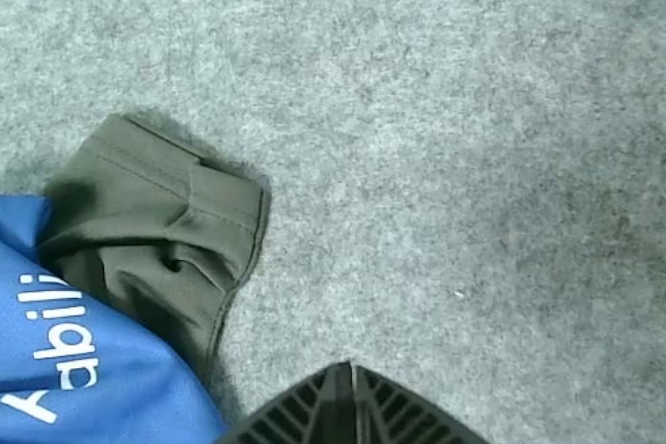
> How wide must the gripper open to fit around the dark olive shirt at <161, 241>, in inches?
3.3 in
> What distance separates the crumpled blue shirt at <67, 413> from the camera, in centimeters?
20.1 cm
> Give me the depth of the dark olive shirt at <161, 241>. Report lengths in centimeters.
22.1 cm
